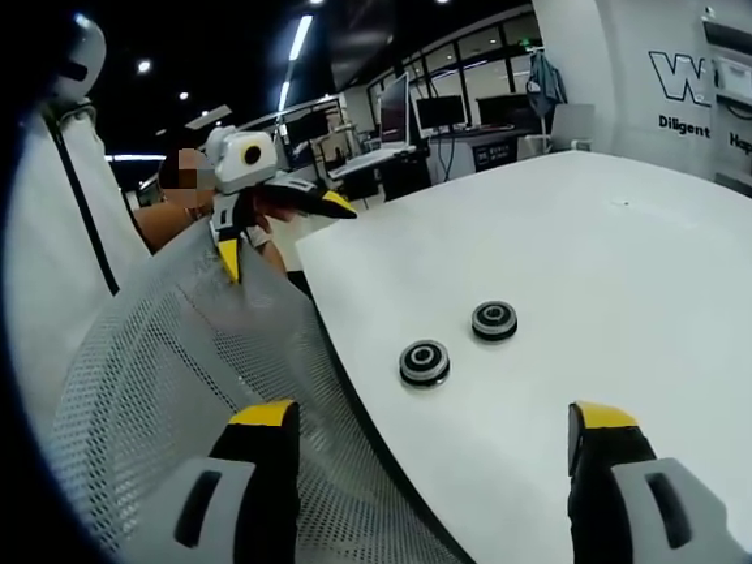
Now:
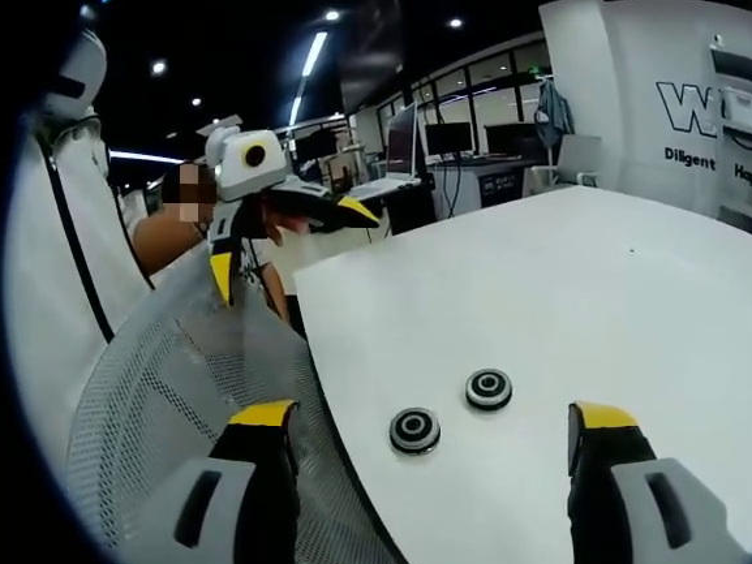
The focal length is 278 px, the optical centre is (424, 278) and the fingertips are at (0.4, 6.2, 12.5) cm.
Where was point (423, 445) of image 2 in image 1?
[432, 376]
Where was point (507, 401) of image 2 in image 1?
[513, 331]
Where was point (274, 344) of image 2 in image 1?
[279, 310]
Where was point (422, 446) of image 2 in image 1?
[432, 376]
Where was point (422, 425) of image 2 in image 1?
[431, 355]
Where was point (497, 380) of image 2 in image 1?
[502, 311]
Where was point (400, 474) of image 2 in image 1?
[412, 411]
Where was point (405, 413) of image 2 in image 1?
[414, 346]
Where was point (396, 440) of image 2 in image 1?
[406, 373]
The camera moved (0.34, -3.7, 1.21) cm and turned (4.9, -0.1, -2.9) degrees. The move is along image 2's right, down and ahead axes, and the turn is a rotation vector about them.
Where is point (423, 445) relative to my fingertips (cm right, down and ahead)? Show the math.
Same point in image 1: (432, 376)
Lens distortion: too large to triangulate
Depth ≈ 19.2 cm
Right of the camera ≈ -0.1 cm
Down from the camera ≈ 13.3 cm
Offset = (right, down, depth) − fingertips = (-0.1, 13.3, 19.2) − (0.4, 6.2, 12.5) = (-0.5, 7.1, 6.7) cm
Is that point where the fingertips would close? no
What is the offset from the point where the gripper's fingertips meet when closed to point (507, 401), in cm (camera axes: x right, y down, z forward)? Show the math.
Same point in image 1: (513, 331)
Lens distortion: too large to triangulate
Depth ≈ 22.4 cm
Right of the camera ≈ 7.4 cm
Down from the camera ≈ 11.1 cm
Offset = (right, down, depth) − fingertips = (7.4, 11.1, 22.4) − (0.4, 6.2, 12.5) = (7.0, 4.9, 9.9) cm
Is that point where the fingertips would close? no
